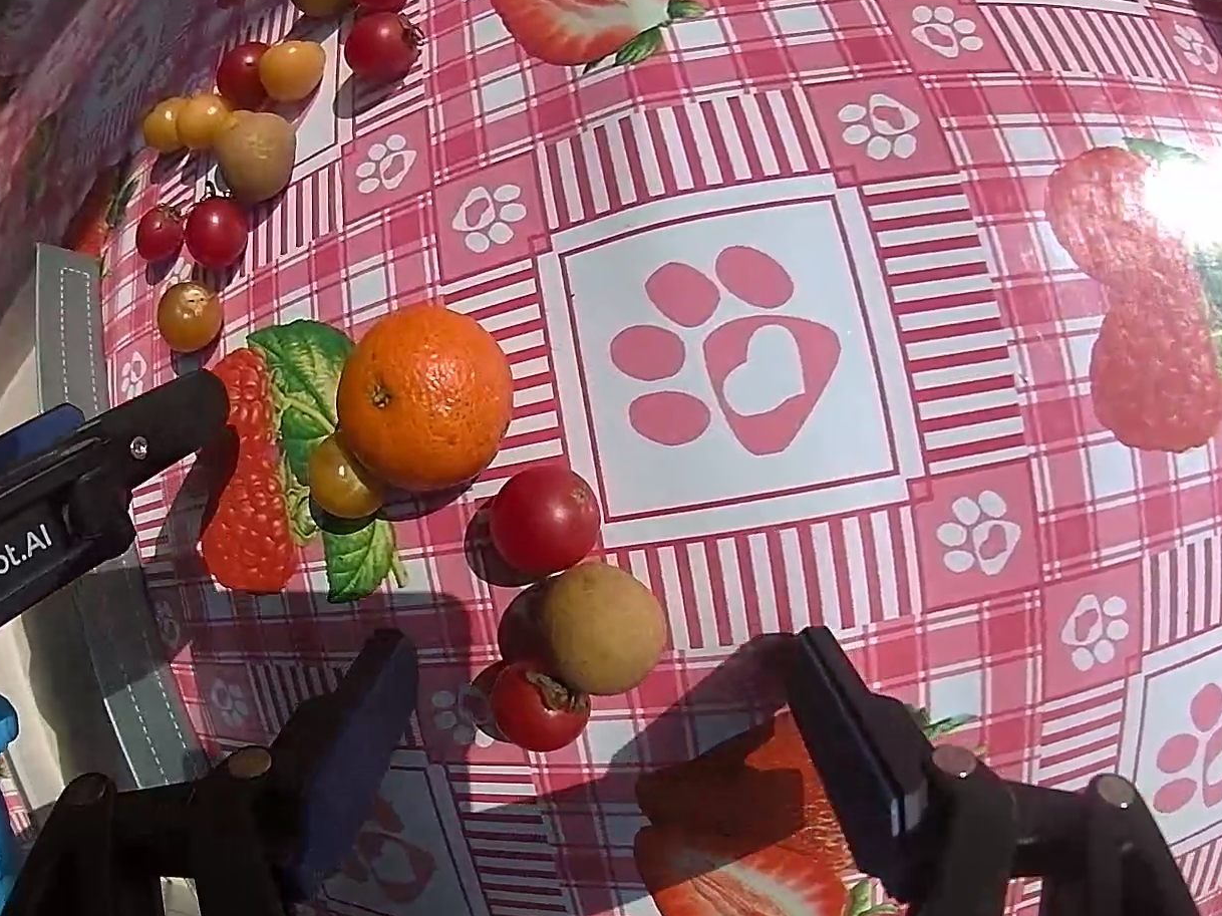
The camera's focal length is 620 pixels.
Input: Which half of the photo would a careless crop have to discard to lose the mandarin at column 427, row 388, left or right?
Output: left
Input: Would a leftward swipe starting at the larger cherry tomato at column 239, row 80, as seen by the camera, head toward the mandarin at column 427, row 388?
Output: no
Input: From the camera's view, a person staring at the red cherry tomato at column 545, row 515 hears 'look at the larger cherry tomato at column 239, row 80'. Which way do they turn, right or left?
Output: left
